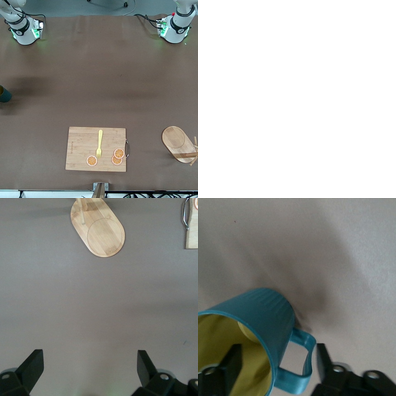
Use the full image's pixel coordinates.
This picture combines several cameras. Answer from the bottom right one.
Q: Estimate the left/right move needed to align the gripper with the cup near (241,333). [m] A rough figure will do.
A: It comes to 0.05 m to the left.
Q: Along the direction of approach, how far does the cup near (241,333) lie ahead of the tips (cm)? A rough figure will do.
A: About 4 cm.
